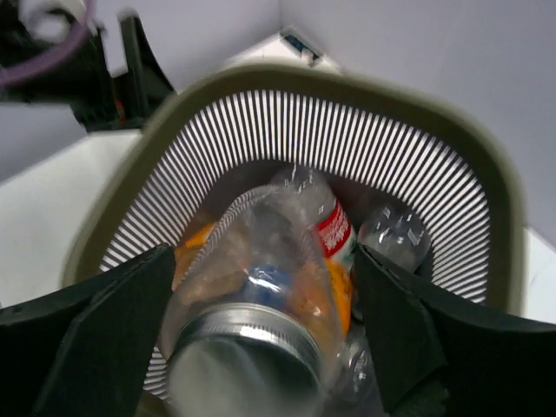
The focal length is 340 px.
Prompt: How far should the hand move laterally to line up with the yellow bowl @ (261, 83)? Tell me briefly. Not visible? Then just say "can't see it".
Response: can't see it

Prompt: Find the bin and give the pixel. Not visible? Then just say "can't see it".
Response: (408, 166)

